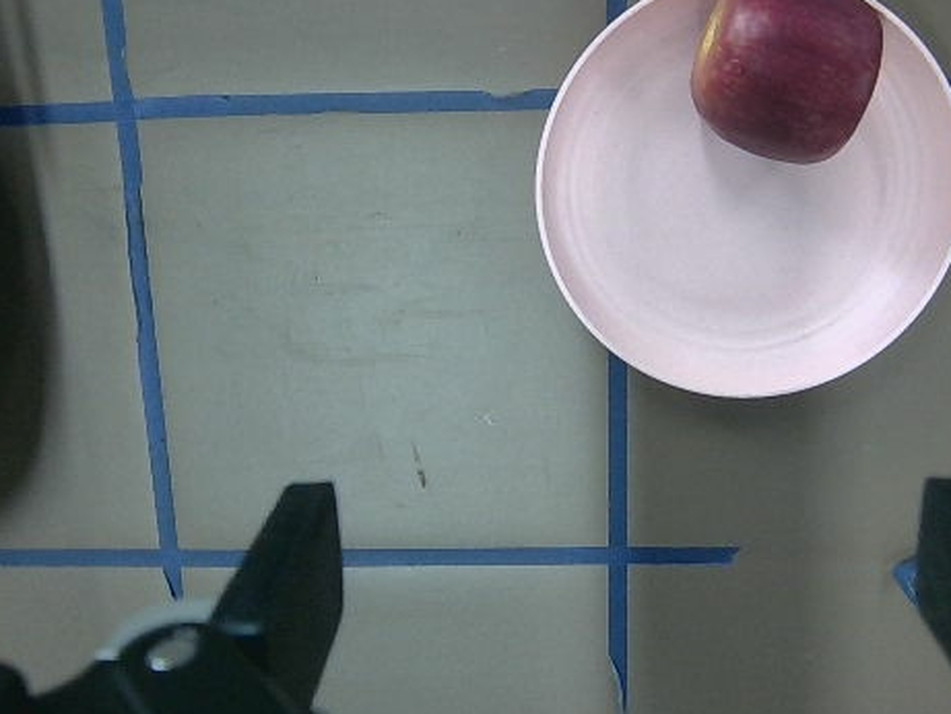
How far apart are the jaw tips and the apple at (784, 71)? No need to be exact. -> About 10 in.
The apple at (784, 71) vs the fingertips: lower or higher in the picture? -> Higher.
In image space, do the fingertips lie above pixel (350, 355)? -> No.
